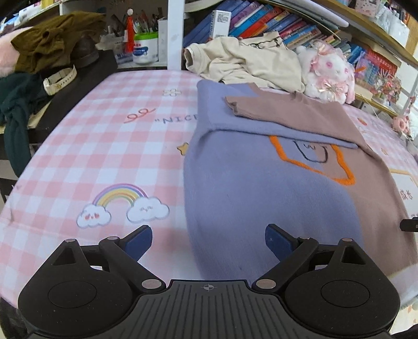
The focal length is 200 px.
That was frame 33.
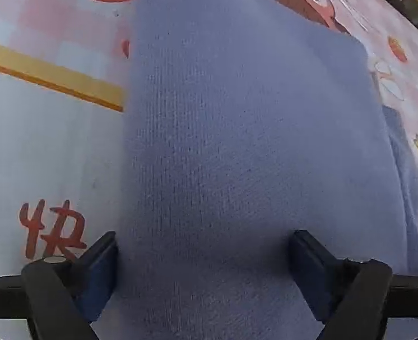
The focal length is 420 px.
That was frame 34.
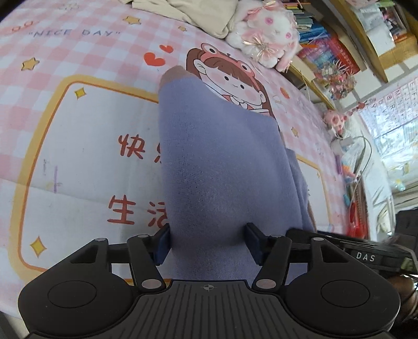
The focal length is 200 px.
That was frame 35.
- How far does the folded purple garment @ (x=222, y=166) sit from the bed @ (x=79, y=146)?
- ~0.130 m
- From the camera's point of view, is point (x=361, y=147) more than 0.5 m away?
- yes
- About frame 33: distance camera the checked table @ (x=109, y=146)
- ~0.255 m
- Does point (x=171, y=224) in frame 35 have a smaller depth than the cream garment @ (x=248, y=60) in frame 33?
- yes
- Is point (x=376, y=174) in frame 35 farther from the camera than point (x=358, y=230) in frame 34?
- yes
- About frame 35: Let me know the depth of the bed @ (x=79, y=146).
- ~0.146 m
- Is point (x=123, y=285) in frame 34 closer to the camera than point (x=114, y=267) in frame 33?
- no
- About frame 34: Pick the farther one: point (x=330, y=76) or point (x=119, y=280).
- point (x=330, y=76)
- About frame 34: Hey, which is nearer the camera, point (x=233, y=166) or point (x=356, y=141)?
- point (x=233, y=166)
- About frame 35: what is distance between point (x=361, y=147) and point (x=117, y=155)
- ~1.320 m
